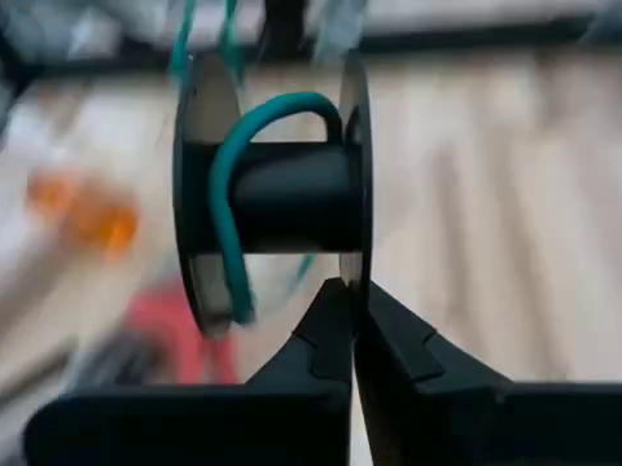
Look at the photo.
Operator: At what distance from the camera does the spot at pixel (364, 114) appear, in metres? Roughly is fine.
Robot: about 0.09 m
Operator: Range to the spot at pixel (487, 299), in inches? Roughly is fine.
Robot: about 12 in
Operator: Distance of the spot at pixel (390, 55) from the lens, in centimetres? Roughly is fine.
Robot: about 49 cm
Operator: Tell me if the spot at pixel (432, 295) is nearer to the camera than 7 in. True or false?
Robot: false
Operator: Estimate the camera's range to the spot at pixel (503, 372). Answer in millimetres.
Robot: about 273 mm
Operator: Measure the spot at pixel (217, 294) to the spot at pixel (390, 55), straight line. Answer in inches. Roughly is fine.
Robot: about 18 in
